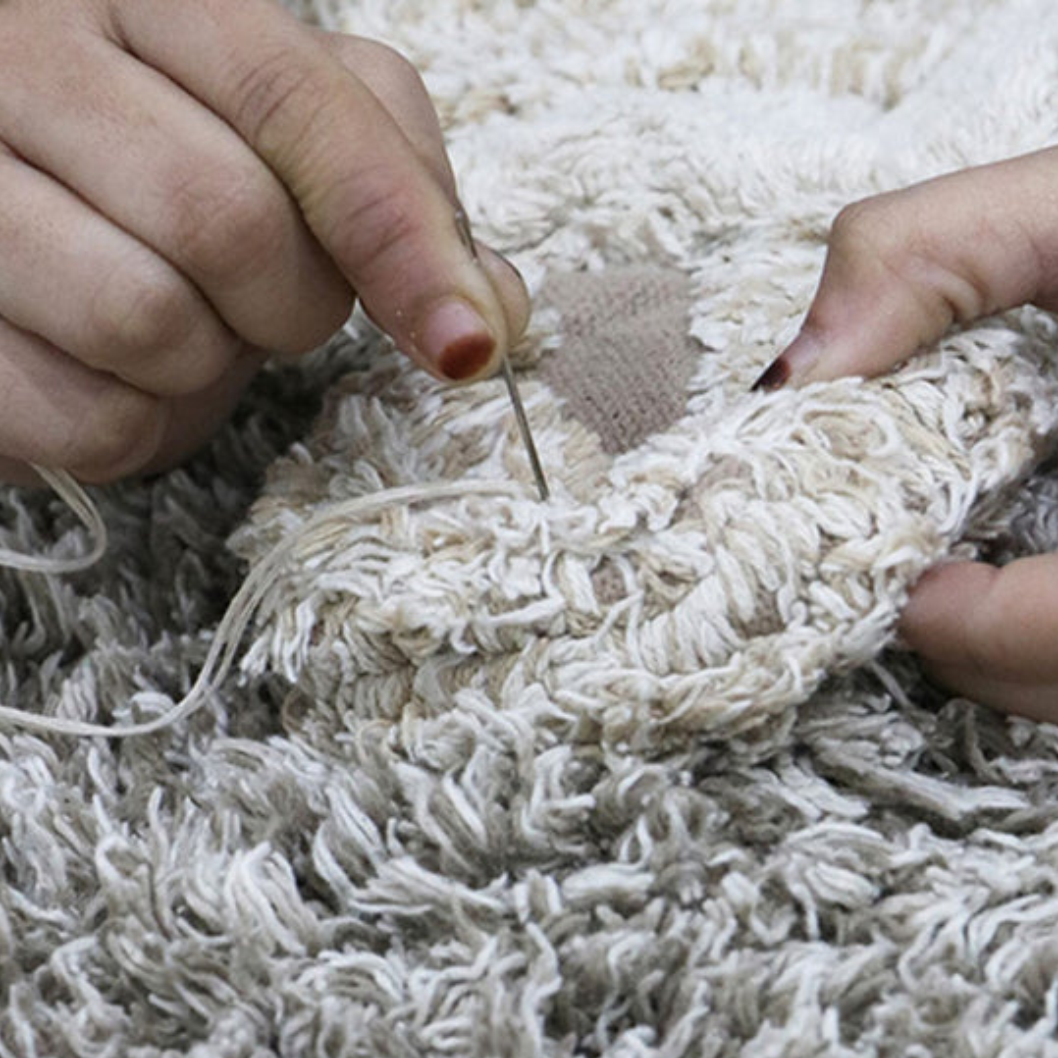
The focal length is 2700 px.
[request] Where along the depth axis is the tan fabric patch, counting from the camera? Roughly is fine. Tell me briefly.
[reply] Close to 40 centimetres.
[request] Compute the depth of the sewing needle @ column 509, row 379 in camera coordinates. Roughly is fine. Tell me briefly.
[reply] Approximately 37 centimetres.
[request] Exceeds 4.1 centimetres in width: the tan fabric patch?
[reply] no
